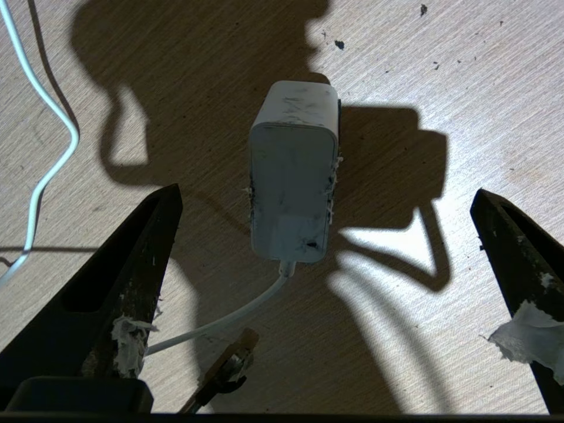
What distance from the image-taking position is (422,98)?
0.173 metres

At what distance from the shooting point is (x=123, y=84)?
190mm

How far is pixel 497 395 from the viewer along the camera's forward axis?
8.12 inches

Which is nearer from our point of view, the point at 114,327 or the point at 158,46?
the point at 114,327

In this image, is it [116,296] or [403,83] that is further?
[403,83]

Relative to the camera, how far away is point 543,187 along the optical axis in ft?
0.575

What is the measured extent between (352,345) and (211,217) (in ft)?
0.344

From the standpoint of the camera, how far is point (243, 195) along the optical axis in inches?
7.70

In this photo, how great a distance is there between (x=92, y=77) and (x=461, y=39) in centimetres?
17.6

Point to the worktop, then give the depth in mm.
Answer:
(506,88), 168 mm

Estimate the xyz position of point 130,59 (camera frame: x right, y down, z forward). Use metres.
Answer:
(-0.073, -0.074, 0.186)

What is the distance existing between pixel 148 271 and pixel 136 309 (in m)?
0.013

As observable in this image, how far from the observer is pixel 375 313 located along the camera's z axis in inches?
7.98

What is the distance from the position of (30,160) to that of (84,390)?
7.41 inches

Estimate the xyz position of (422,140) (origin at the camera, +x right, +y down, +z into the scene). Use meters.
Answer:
(0.066, -0.034, 0.177)

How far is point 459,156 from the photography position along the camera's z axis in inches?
6.97

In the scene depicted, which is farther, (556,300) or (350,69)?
(350,69)

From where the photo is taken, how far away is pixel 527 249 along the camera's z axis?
9.6 centimetres
